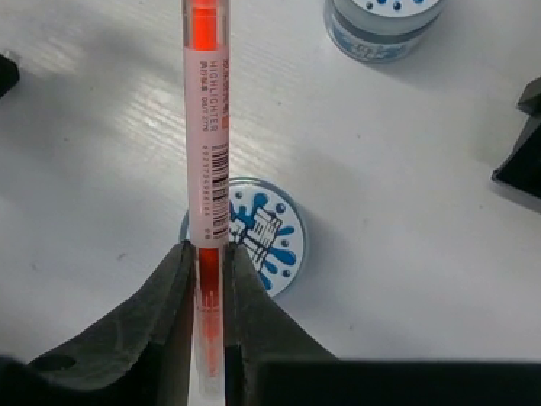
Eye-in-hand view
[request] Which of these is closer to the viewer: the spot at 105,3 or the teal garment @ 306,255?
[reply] I can't find the teal garment in this picture.
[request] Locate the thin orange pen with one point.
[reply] 206,89
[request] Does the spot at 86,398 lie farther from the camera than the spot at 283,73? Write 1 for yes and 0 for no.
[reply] 0
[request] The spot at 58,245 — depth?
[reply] 35.2 cm
